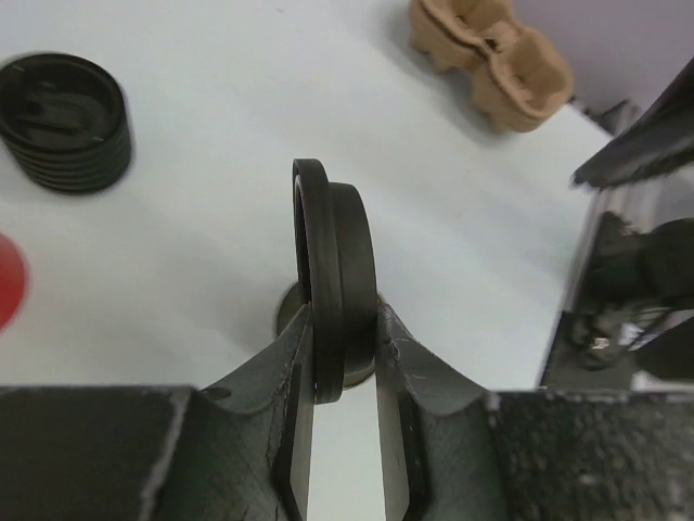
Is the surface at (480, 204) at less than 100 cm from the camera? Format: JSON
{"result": true}
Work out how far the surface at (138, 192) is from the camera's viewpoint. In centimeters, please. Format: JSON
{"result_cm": 38.1}
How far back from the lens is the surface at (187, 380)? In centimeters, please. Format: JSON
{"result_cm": 35.4}
